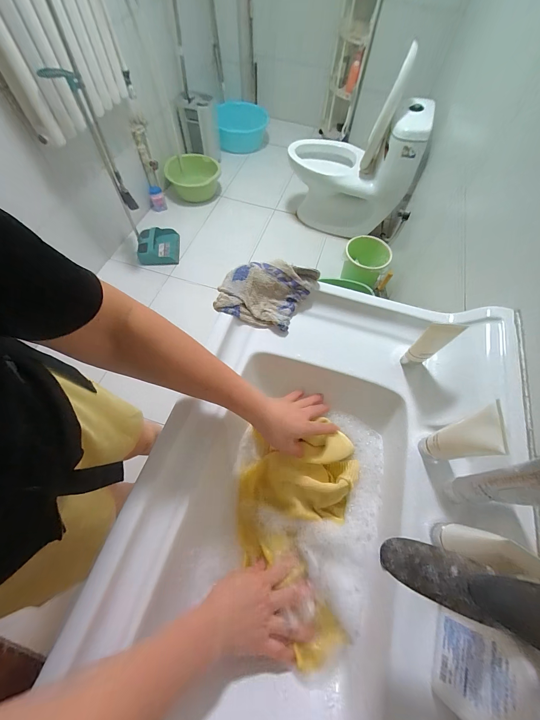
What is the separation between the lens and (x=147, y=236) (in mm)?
1741

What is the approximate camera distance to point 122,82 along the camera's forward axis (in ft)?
4.17

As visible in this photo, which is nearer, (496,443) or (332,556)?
(496,443)

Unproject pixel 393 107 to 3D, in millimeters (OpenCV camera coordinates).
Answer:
(547, -1124, 1243)

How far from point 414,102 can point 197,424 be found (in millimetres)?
1662

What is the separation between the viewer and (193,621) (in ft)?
1.09

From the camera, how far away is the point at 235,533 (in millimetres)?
447

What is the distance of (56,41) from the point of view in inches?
36.63

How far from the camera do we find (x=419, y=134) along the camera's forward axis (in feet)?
4.09

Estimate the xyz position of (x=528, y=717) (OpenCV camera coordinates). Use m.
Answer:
(0.195, 0.271, 0.212)

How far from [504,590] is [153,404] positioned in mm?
1010

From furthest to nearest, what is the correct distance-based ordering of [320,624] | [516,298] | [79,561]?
[516,298], [79,561], [320,624]

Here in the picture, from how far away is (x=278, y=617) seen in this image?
394 mm

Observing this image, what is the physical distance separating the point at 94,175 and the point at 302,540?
1692 mm

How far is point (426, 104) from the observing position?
1.18 metres

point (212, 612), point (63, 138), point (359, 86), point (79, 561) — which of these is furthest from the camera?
point (359, 86)

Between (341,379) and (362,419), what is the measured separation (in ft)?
0.29

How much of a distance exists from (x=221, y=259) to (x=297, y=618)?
1932mm

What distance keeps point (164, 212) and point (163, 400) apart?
1512mm

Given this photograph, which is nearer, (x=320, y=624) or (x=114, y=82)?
(x=320, y=624)

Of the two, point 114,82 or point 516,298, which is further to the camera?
point 516,298

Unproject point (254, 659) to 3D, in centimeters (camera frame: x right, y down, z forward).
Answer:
(-2.0, 38.7, 36.2)

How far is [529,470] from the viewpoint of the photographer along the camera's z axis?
266 millimetres
